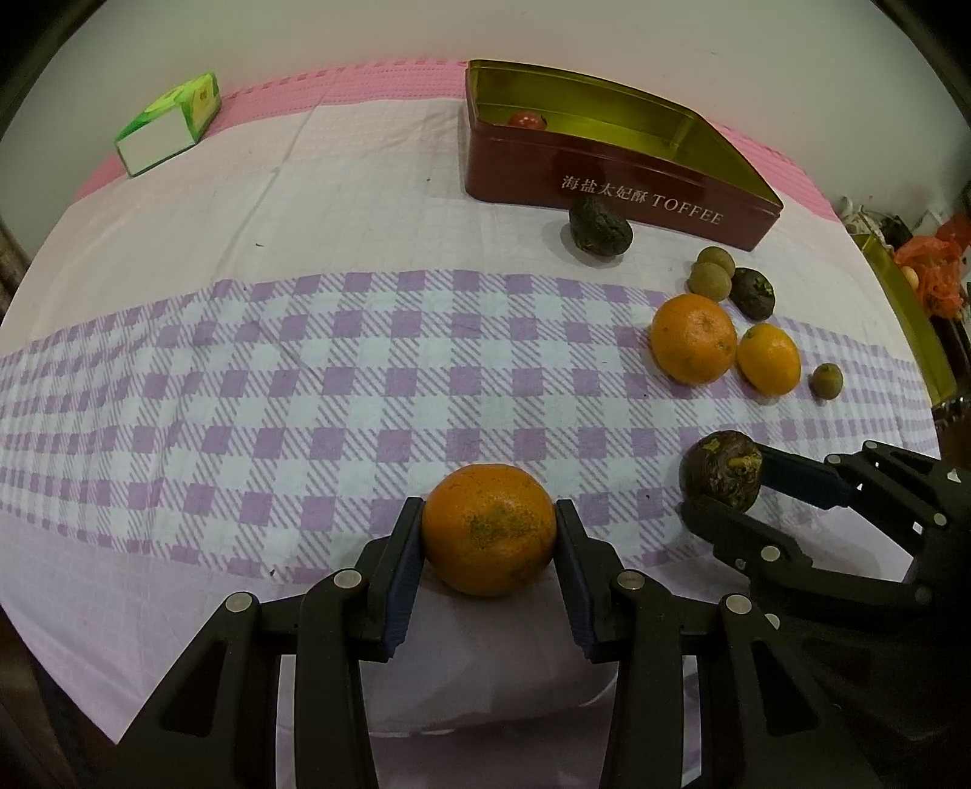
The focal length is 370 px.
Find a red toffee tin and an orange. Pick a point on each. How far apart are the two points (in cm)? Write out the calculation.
Red toffee tin: pixel (619, 182), depth ≈ 18.1 cm
Orange: pixel (489, 530), depth ≈ 9.5 cm
Gap across the image ≈ 18.3 cm
Depth gap = 18.1 − 9.5 = 8.6 cm
Distance = √(gap across the image² + depth gap²) = √(18.3² + 8.6²) = 20.2 cm
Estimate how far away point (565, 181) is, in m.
0.18
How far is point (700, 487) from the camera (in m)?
0.13
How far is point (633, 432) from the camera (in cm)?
14.9
